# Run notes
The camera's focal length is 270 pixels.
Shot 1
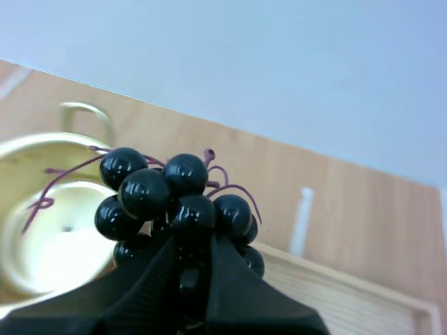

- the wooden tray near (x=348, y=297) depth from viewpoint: 25.3 cm
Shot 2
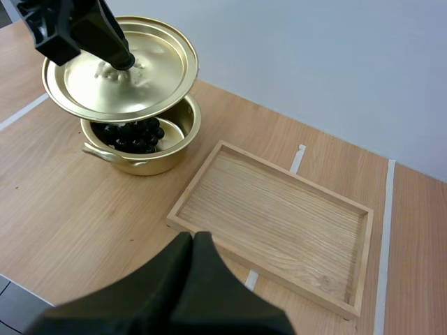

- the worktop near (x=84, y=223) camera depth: 35.2 cm
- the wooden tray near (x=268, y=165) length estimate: 25.8 cm
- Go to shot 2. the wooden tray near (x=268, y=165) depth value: 42.2 cm
